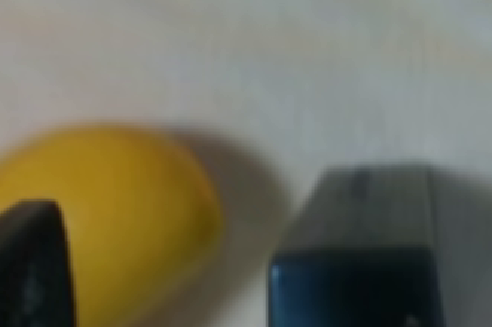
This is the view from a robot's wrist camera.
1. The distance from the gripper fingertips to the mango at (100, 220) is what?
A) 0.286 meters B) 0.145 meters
B) 0.145 meters
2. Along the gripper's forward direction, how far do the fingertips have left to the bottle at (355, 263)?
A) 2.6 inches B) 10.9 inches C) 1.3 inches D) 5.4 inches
C) 1.3 inches
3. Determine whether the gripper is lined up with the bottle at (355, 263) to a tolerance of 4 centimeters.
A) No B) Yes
B) Yes
